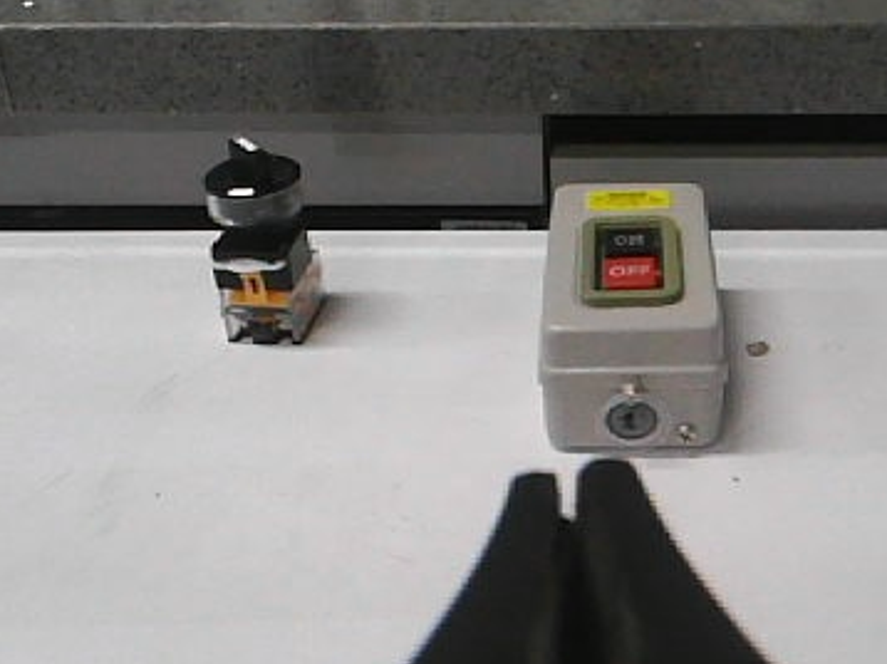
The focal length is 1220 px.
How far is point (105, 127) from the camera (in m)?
0.52
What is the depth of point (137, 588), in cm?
35.0
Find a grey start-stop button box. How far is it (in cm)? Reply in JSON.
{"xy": [633, 367], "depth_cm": 37.6}
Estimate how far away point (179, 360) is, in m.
0.45
